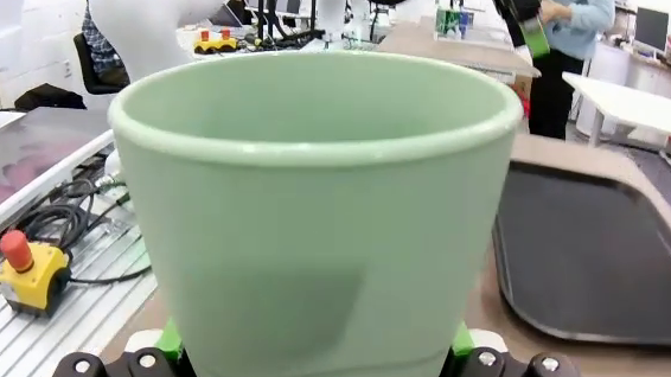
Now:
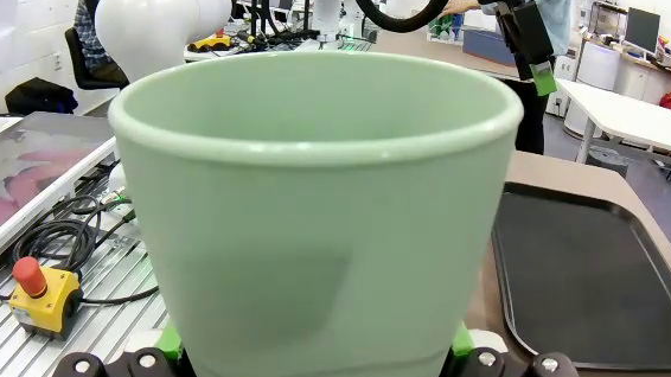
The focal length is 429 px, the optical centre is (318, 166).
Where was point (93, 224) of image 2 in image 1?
[85, 206]
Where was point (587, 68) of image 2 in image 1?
[598, 68]
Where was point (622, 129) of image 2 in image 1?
[630, 118]
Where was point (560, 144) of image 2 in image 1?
hidden
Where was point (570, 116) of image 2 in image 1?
[581, 116]
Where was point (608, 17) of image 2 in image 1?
[618, 18]
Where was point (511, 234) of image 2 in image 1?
[510, 208]
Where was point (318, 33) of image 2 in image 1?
[323, 33]
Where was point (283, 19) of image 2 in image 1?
[292, 24]
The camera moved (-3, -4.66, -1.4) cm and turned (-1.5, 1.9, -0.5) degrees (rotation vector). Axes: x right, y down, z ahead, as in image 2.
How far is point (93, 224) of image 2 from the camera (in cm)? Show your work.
Same point in image 1: (85, 206)
Lens distortion: too large to triangulate
Depth by eye ≈ 63.4 cm
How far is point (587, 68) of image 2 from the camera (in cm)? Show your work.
Same point in image 1: (598, 68)
Lens distortion: too large to triangulate
Depth by eye ≈ 318.4 cm
